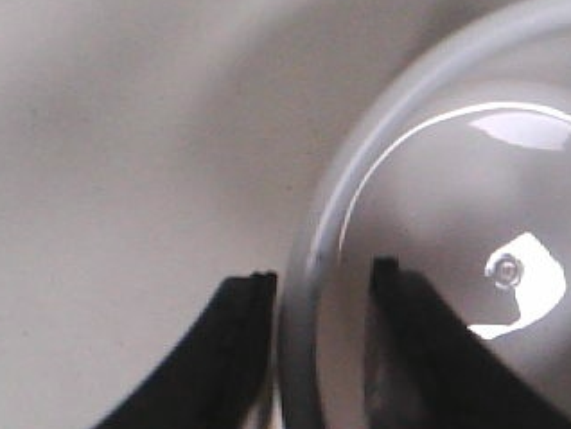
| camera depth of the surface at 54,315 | 0.199 m |
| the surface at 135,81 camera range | 0.195 m |
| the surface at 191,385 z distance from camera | 0.089 m |
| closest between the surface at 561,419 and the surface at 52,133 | the surface at 561,419 |
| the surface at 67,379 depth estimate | 0.200 m |
